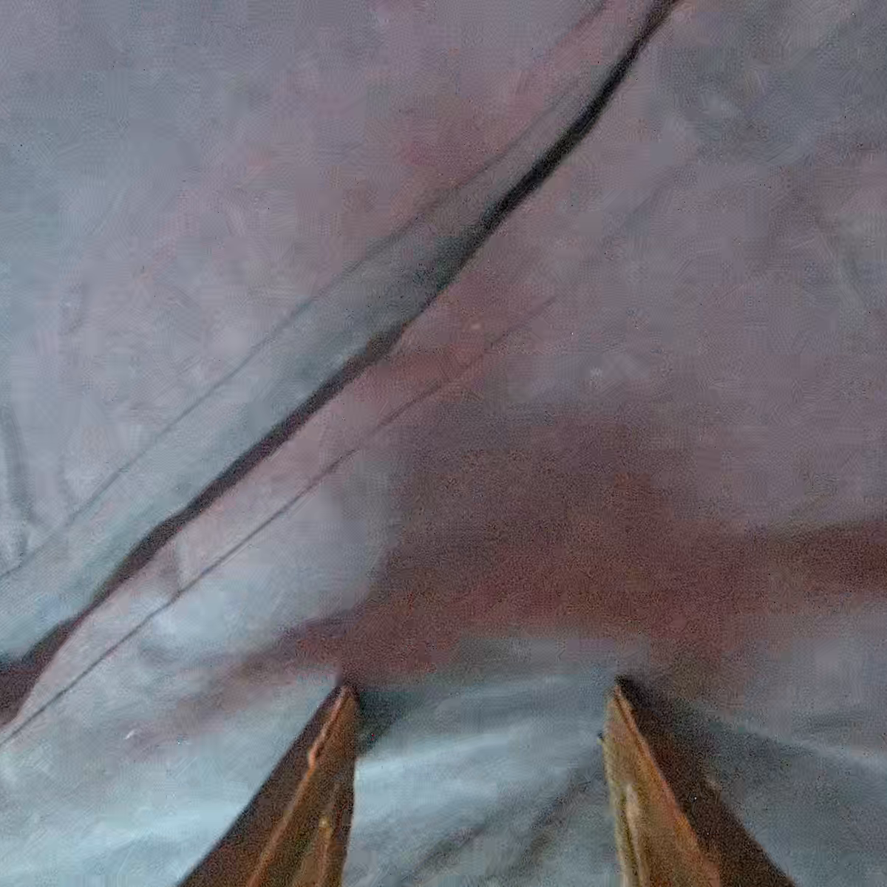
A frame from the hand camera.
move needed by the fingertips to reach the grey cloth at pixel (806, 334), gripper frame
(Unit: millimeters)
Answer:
Right by 56 millimeters, up by 64 millimeters and forward by 22 millimeters.
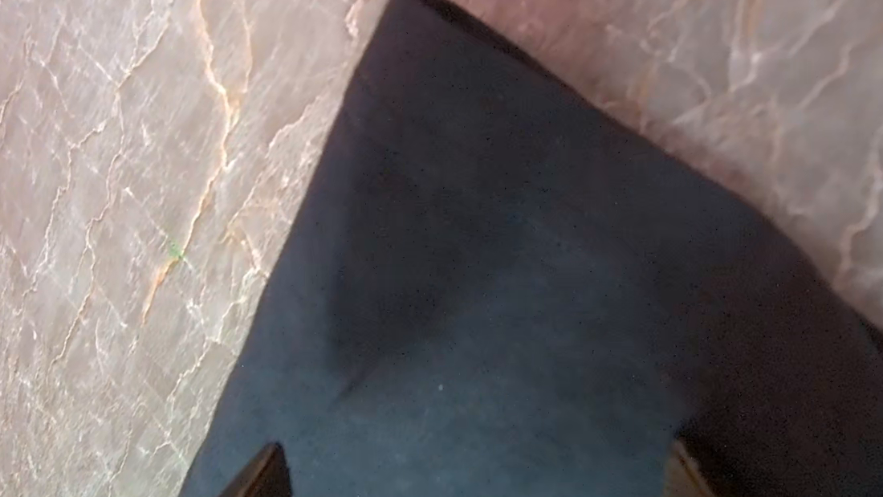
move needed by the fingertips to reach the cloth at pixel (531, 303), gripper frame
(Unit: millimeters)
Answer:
Right by 11 millimeters, up by 17 millimeters and forward by 24 millimeters.
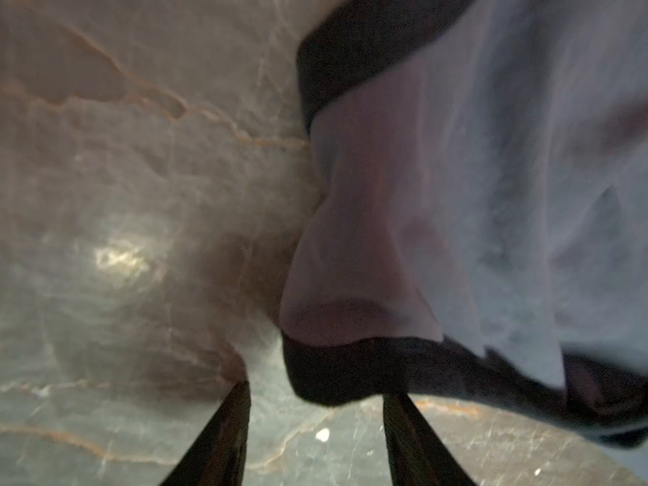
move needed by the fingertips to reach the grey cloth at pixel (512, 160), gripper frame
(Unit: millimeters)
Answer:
Right by 63 millimeters, up by 70 millimeters and forward by 27 millimeters.
